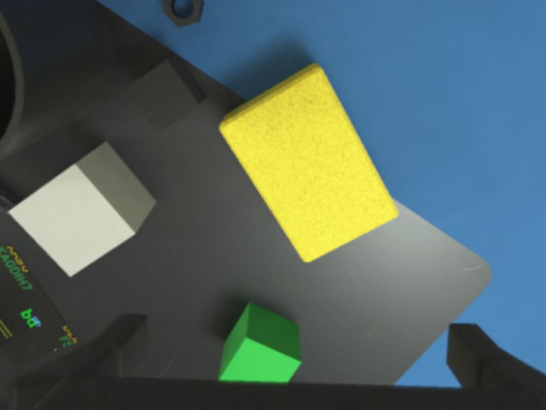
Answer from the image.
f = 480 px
fingertips to the nut, forward component along the tool axis only? Report lengths in inches. Return JSON.

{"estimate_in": 4.7}

How do I get my jaws over to the block at column 261, row 348? Need all three directions. Report lengths in inches. Return JSON. Count right and down and forward as positive.

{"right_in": -0.9, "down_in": 2.6, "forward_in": 5.4}

Given the gripper's current pointing direction, how far ahead of the fingertips is the block at column 86, row 210? Report lengths in inches. Return JSON.

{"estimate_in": 4.1}

In your own frame, how far and which ways do you need to move to touch the sponge at column 308, row 162? Report lengths in inches. Return JSON. Positive means right and down and forward.

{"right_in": 0.3, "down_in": -2.1, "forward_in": 4.6}

how much left or right till im lined up with the block at column 86, row 210
Report lengths in inches. Return JSON. Use signs: + is right.

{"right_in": -4.5}

Compared with the jaws, is the nut on the left or the right? Return JSON.

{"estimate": "left"}

Along the approach direction, how far must the gripper still advance to reach the spot at column 1, row 12? Report lengths in inches. Return JSON.

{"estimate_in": 1.0}

Hey, is the spot at column 531, row 117 within 20 in of your fingertips right now? Return JSON.

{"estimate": true}

